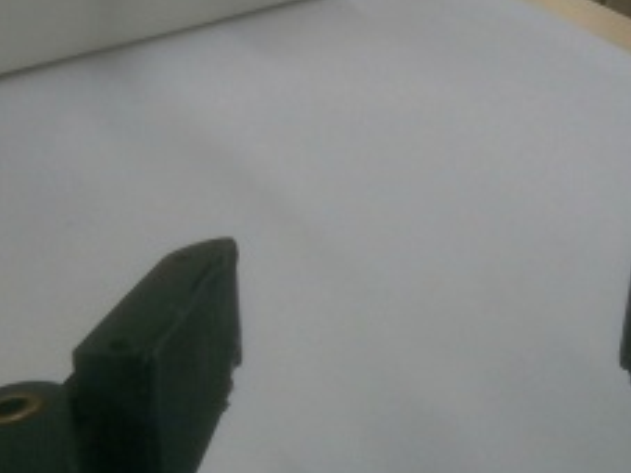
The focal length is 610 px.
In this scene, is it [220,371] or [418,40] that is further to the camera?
[418,40]

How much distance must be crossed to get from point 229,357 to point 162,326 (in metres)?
0.022

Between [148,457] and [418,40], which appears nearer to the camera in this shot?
[148,457]

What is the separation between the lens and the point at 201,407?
0.081 metres

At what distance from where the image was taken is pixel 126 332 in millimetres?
71

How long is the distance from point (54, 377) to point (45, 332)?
0.068 feet

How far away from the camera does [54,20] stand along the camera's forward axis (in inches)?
13.57

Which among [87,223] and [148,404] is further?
[87,223]

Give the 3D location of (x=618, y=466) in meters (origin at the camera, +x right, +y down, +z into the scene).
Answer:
(0.100, 0.076, 0.189)

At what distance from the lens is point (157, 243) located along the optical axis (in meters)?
0.263

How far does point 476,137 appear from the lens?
1.042 ft

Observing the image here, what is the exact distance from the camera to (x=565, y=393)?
0.209 meters

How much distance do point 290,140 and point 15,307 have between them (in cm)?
14.7

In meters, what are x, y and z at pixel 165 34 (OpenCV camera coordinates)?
(-0.093, -0.126, 0.389)

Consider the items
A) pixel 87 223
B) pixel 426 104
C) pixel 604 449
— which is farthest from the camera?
pixel 426 104

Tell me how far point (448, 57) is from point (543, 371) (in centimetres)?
23.1

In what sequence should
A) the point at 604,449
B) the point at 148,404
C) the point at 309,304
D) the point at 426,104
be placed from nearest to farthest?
the point at 148,404
the point at 604,449
the point at 309,304
the point at 426,104

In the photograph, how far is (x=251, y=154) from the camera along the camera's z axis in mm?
306

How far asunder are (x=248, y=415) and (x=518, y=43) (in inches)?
12.21

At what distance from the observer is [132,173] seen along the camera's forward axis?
0.969ft

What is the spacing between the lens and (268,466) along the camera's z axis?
0.637 ft

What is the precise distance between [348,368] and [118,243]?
4.48 inches

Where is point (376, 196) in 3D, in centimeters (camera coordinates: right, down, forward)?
(2.9, -1.9, 28.4)
